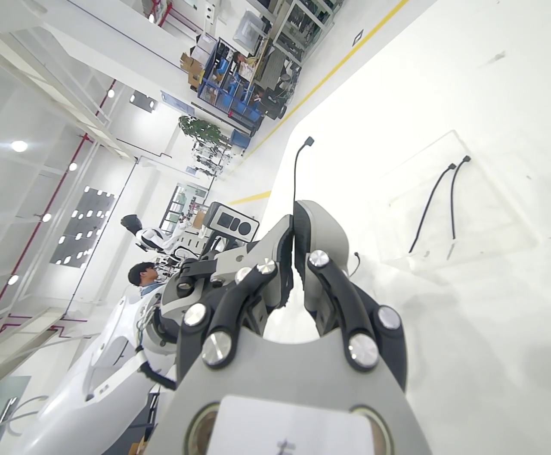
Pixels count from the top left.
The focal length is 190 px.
- does the point at (128, 173) exceed 3.4 m in distance from the camera
True or false?
= True
- does the point at (70, 118) exceed 2.8 m in distance from the camera
True or false?
= True
- does the point at (304, 21) exceed 6 m in distance from the camera
True or false?
= False
